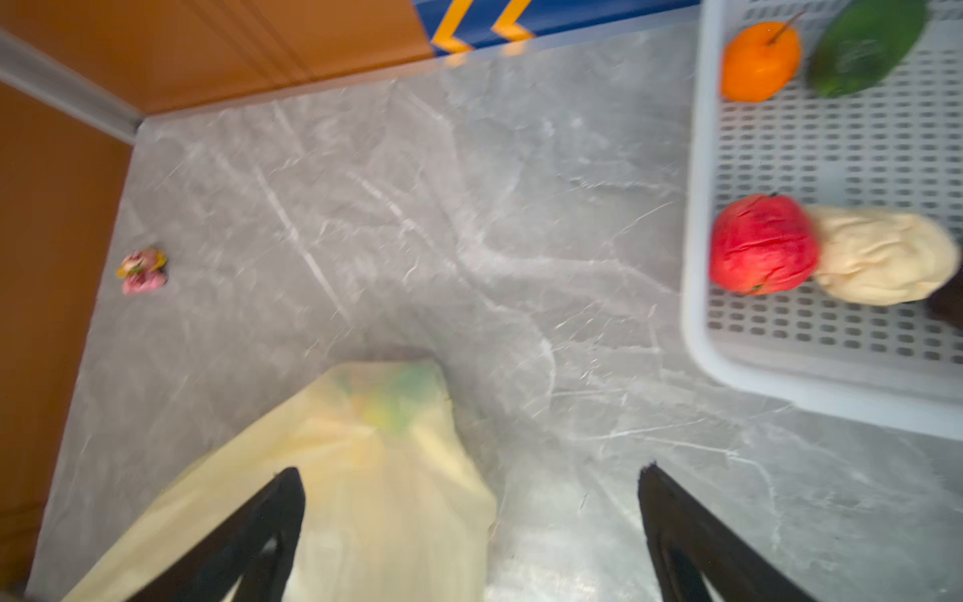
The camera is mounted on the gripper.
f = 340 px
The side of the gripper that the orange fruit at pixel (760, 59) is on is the right.
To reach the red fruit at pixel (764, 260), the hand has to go right.
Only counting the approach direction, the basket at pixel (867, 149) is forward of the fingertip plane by 24.8 cm.
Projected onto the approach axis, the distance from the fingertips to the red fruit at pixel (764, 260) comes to 16.4 cm.
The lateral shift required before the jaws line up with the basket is 34.8 cm to the right.
